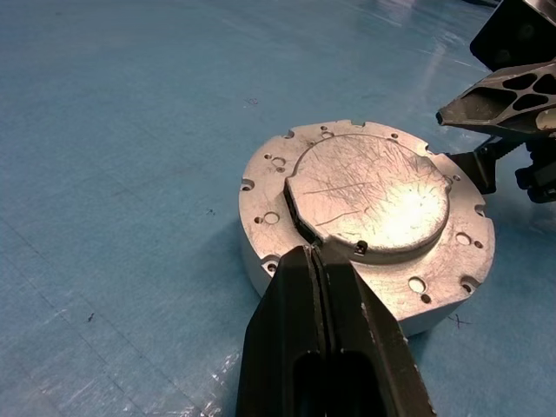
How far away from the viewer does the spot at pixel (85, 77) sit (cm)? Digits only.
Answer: 19.7
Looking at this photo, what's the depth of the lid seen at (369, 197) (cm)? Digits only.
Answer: 11.9
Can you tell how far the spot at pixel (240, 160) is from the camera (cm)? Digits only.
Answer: 17.5
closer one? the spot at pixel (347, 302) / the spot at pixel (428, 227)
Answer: spot at pixel (347, 302)
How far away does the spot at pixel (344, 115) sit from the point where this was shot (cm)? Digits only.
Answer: 23.0
